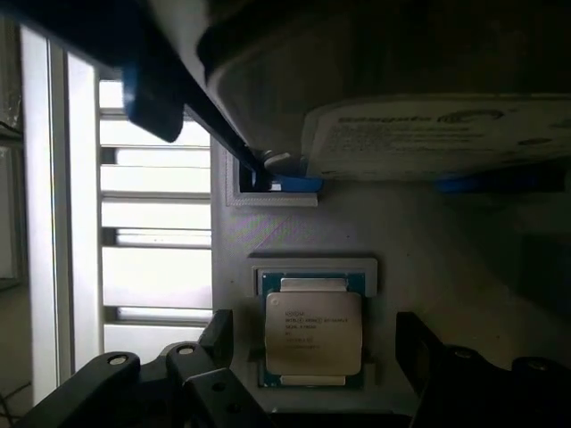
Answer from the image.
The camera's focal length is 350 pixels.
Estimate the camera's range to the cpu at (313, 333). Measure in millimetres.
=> 153 millimetres
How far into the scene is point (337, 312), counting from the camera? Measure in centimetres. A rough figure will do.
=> 15 centimetres
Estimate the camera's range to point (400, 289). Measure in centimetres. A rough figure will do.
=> 16 centimetres
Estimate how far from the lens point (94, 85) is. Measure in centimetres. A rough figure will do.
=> 17 centimetres
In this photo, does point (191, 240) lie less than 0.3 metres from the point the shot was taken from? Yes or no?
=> yes
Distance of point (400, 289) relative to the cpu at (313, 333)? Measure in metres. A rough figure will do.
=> 0.05 metres
